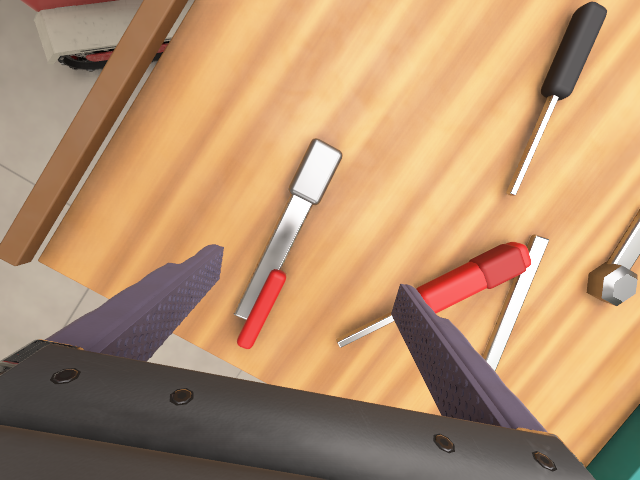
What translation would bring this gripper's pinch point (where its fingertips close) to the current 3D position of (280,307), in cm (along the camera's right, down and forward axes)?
(-3.6, 4.5, 11.9)

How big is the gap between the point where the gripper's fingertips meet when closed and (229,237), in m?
0.14

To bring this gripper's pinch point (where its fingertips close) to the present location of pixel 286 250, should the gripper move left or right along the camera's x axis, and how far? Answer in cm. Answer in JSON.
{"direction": "left", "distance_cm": 2.7}

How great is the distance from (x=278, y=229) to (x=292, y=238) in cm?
1.7

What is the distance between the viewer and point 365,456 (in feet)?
0.20

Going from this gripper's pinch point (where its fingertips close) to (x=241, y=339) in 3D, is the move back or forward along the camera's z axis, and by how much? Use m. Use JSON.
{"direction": "forward", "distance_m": 0.100}

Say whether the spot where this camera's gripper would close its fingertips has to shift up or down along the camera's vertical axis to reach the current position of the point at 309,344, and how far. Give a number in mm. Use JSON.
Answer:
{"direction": "down", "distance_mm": 89}

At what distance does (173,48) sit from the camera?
10.67 inches

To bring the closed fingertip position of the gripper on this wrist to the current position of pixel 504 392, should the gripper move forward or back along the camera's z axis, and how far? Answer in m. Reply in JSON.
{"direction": "back", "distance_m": 0.097}

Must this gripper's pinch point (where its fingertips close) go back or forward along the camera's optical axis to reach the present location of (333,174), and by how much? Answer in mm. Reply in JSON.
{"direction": "forward", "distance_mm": 90}

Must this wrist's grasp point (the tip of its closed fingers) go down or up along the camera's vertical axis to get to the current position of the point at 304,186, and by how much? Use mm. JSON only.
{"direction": "up", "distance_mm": 81}

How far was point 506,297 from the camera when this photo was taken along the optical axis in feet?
1.17

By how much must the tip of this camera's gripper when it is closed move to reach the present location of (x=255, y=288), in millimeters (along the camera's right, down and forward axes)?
(-60, 22, 102)

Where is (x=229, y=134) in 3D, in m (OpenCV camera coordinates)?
(-0.087, -0.102, 0.289)

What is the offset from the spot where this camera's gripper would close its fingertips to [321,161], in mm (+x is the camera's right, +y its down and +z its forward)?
(8, -104, 83)

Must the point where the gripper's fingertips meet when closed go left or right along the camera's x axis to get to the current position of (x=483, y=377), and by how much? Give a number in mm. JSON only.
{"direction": "right", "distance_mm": 70}

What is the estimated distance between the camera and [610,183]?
0.34 metres

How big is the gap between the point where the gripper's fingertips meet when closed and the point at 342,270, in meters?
0.12

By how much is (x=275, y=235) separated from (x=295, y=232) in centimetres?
2.0

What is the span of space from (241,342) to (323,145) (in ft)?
0.70
